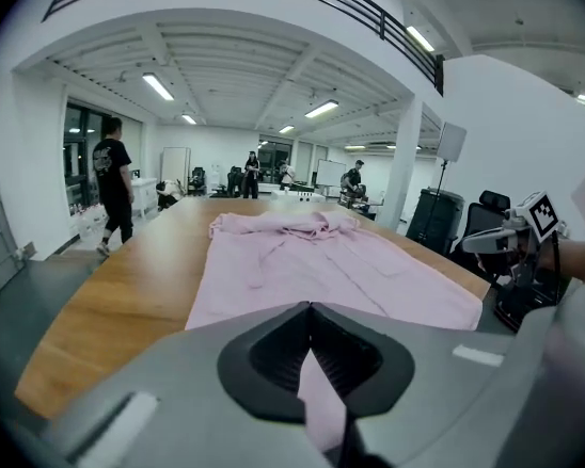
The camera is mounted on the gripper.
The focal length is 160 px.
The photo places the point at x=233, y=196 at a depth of 388 cm.
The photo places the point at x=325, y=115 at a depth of 379 cm.
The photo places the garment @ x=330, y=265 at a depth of 36 cm.
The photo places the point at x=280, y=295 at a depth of 25 cm.
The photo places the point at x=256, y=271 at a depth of 30 cm.
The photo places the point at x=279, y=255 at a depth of 37 cm.
